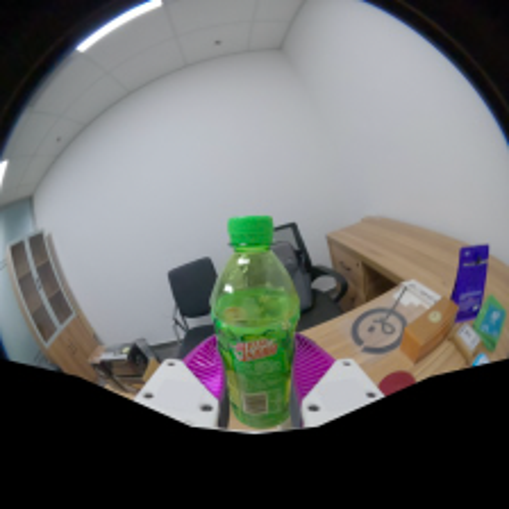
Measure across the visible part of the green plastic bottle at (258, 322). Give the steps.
Actual span: about 4.3 cm
Endpoints: (214, 322), (296, 322)
Span in pixels = 296 - 214 = 82 px
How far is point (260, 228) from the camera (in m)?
0.100
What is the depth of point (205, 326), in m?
1.323
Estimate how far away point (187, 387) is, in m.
0.070
